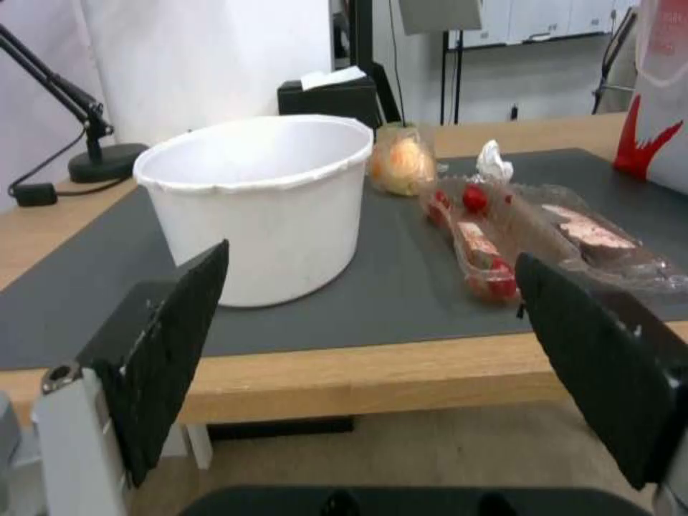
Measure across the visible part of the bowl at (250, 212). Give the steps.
Real size ~ 17.7 cm
Edge pixels: (162, 229), (362, 192)
Size in the image = sqrt((362 - 162)**2 + (229 - 192)**2) = 203 px
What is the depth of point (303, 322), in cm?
29.3
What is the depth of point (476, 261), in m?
0.323
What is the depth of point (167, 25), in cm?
80.7
